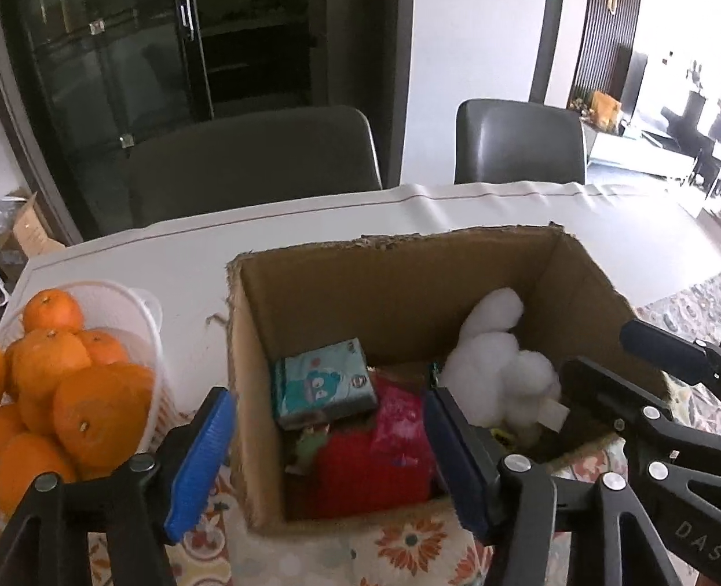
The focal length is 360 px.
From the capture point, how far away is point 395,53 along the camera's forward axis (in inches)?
41.70

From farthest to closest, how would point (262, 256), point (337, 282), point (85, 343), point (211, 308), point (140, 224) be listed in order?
1. point (140, 224)
2. point (211, 308)
3. point (85, 343)
4. point (337, 282)
5. point (262, 256)

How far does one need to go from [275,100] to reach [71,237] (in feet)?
6.222

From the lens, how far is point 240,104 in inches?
96.13

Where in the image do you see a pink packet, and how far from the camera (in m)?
(400,419), 0.219 m

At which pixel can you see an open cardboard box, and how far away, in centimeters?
[391,268], 22.0 centimeters

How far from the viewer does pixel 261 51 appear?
229.7cm

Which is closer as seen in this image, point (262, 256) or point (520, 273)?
point (262, 256)

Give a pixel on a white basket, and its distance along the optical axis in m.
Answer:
(142,315), 0.255 m

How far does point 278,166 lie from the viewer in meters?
0.469

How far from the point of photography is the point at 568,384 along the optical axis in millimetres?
131

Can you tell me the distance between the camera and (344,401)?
0.232 metres

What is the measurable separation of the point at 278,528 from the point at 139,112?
1.442 metres

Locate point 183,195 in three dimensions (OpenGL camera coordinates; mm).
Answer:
(-249, 142, -449)

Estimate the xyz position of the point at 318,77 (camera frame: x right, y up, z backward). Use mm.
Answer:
(-156, 893, -1274)

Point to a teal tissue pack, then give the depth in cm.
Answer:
(325, 390), 23.6 cm

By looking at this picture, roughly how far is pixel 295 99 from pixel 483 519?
2883 mm

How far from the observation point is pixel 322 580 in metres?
0.196

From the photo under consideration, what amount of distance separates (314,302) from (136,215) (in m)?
0.383

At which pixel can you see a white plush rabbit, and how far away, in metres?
(501, 367), 0.219 metres

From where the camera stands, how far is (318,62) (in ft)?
4.021

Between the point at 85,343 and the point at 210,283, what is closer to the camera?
the point at 85,343
